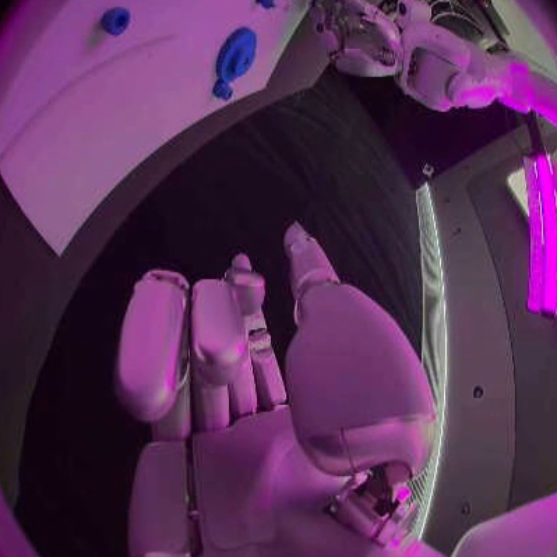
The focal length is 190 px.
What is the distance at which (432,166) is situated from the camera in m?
2.216

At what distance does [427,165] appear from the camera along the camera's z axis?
2249 millimetres

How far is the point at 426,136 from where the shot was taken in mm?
1990

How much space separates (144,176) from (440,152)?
3.485m

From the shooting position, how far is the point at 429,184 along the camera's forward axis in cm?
235.7

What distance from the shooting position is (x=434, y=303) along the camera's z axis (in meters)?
1.644

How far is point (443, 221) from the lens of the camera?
189.1 cm

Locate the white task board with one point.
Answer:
[98,106]

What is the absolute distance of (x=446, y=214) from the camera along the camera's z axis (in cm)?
187.3

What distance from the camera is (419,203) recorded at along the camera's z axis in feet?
8.101

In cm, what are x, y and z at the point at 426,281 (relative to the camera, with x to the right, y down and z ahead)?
(180.0, -1.0, 186.2)

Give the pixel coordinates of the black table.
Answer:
[236, 201]

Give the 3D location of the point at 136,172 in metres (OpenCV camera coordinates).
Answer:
(-0.158, -0.098, 0.165)

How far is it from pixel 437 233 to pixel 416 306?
1.055 m
